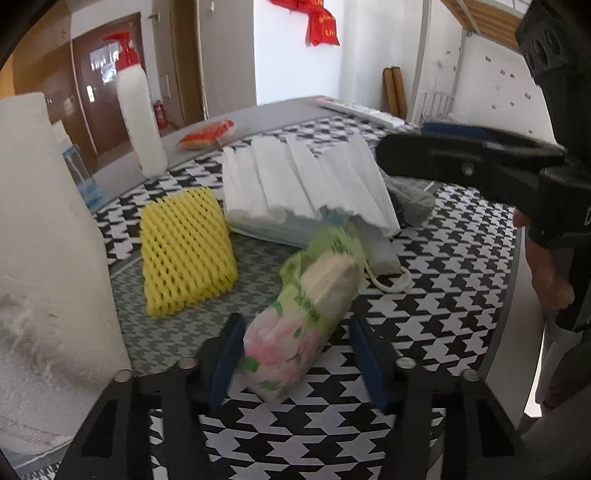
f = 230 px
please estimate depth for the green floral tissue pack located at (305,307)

3.7 inches.

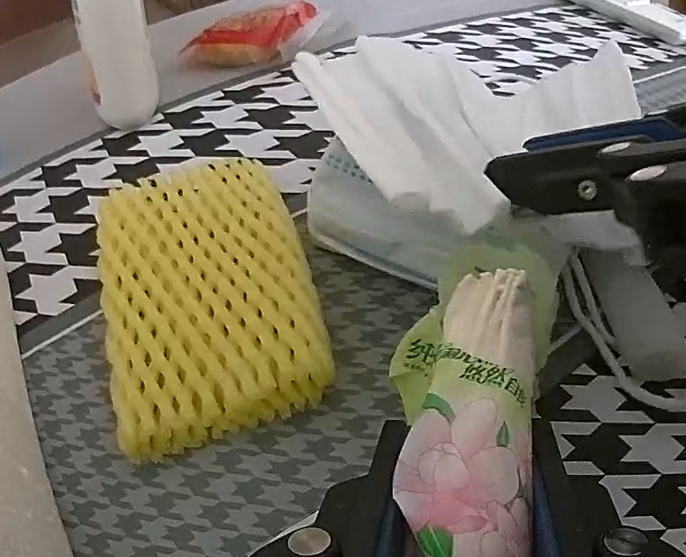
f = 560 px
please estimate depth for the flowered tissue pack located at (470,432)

3.6 inches.

